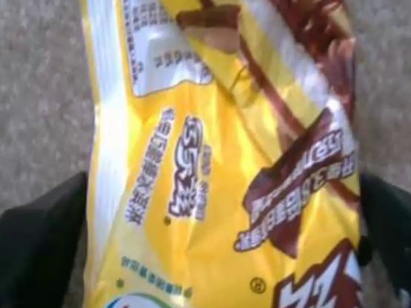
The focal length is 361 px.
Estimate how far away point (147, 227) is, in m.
0.104
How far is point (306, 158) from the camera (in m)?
0.098
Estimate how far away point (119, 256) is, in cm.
9.9
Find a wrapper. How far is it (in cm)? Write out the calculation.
Position in the image: (219, 205)
Edge pixels: (89, 176), (358, 176)
Size in the image = 358 − 89 = 269 px
Real size ≈ 8.0 cm
Distance = focal length × real size / size in the image = 361 × 8.0 / 269 = 10.7 cm
